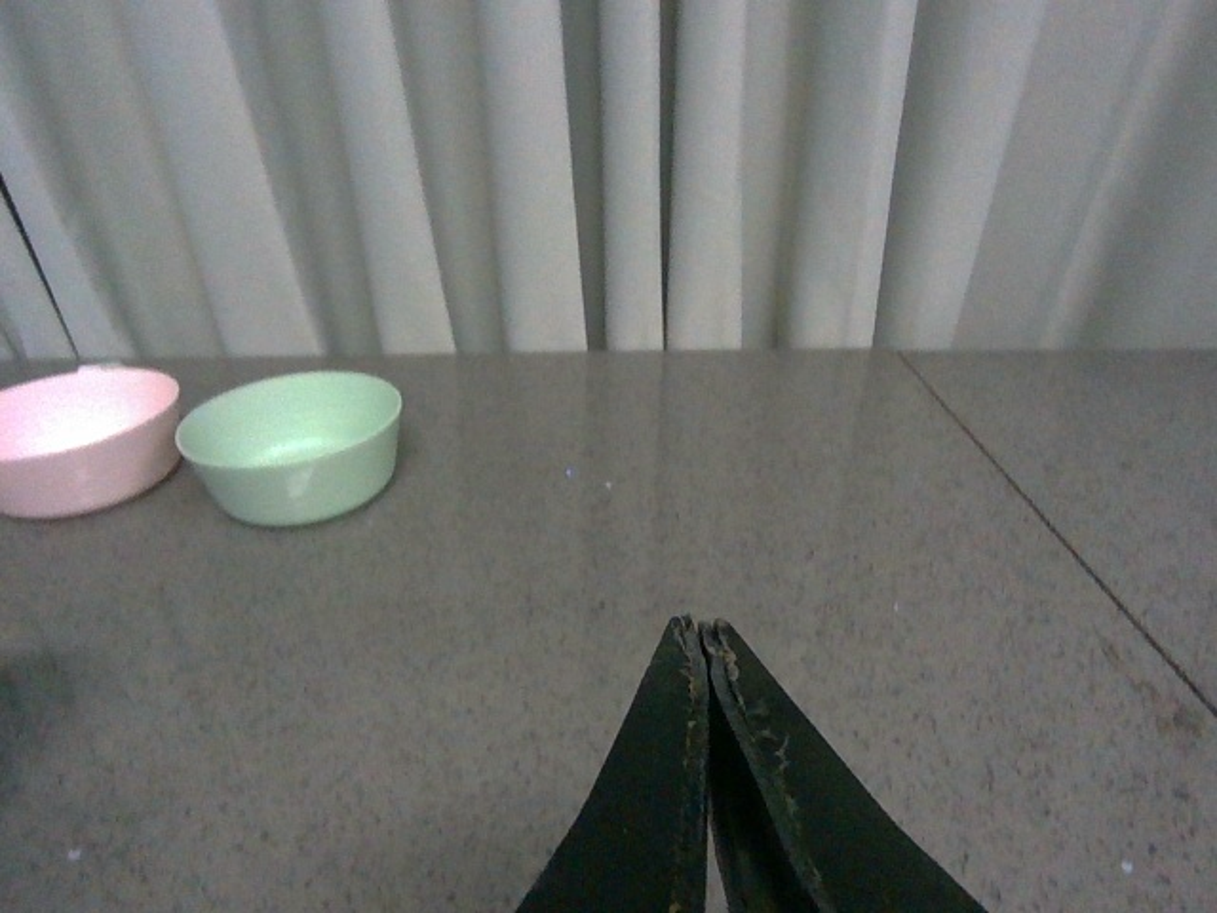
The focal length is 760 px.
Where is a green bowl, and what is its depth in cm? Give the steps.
Position in the image: (289, 470)
Edge pixels: (192, 466), (398, 432)
Size in pixels = √((398 − 192)² + (466 − 432)²) = 209 px
Actual size ≈ 10.2 cm
Distance = focal length × actual size / size in pixels = 760 × 10.2 / 209 = 37.1 cm
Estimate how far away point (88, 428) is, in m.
0.467
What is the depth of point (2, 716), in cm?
29.2
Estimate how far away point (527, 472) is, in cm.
44.9
